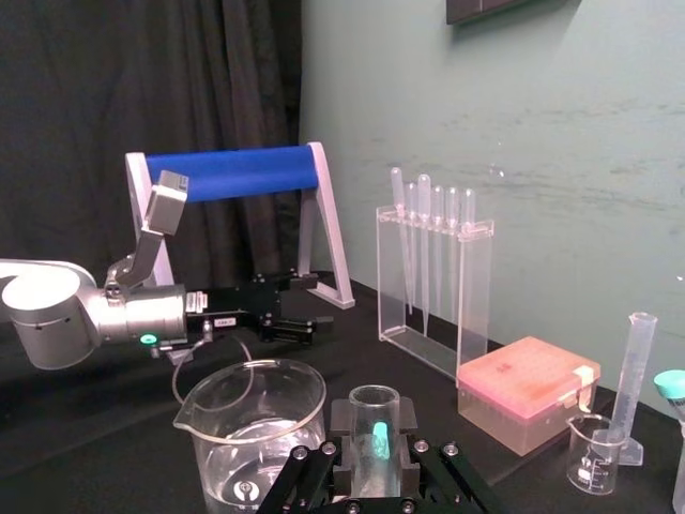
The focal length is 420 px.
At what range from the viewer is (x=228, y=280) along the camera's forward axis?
3.720 ft

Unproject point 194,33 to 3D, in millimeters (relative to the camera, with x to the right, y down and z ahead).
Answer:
(-370, -558, 1013)

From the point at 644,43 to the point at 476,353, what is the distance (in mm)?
503

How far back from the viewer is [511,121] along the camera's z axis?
786 millimetres

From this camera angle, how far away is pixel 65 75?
3.397 ft

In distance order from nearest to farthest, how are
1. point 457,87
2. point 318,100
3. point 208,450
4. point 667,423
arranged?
point 208,450 → point 667,423 → point 457,87 → point 318,100

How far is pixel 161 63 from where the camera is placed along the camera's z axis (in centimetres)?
108.6

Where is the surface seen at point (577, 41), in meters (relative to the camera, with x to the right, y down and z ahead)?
(0.364, -0.351, 0.658)

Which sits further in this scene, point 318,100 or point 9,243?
point 318,100

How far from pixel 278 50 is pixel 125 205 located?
23.58 inches

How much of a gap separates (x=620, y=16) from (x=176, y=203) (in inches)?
26.33

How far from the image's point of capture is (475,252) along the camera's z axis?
0.443 m

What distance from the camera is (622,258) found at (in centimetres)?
66.7

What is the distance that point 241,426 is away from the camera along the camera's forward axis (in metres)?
0.332

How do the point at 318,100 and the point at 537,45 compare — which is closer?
the point at 537,45

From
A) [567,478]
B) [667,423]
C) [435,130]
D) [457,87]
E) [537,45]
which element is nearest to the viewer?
[567,478]

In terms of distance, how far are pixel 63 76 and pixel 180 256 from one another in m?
0.521

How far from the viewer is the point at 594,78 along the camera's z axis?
2.127 ft

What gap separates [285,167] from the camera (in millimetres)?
666

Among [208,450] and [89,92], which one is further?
[89,92]

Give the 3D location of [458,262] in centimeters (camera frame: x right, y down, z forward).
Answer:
(13.0, -0.1, 49.0)

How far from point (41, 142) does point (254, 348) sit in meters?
0.881

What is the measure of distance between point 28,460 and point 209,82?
0.899 meters
